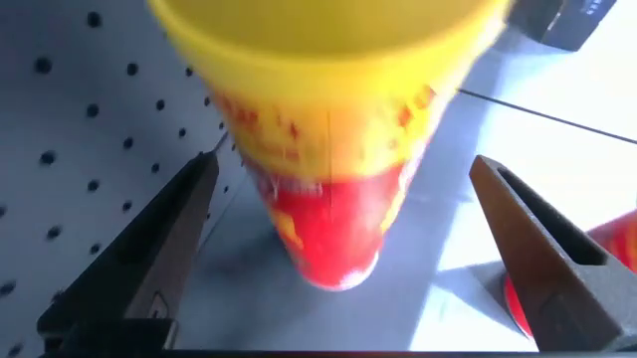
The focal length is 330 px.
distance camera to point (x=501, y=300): 22.3 centimetres
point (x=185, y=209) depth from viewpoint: 9.5 centimetres
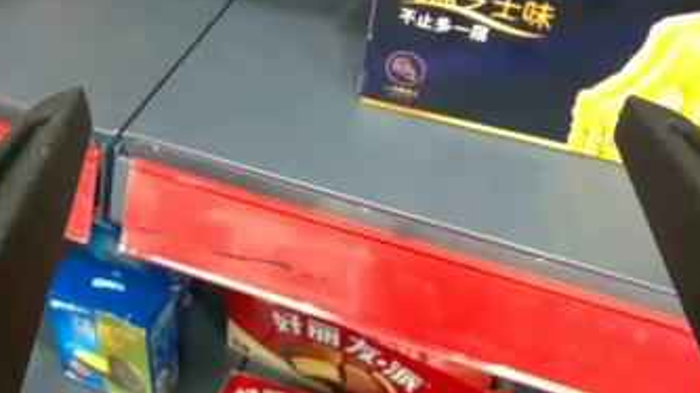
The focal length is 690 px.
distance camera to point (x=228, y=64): 32.1 centimetres
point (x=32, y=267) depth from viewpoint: 9.5 centimetres
